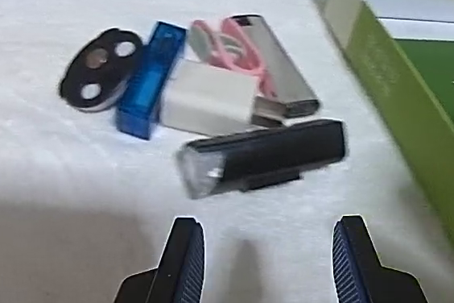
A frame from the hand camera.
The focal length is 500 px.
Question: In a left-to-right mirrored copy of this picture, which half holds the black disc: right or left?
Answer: right

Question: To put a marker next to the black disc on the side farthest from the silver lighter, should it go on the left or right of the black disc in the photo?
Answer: left

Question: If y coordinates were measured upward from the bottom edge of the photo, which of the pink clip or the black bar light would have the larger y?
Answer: the pink clip

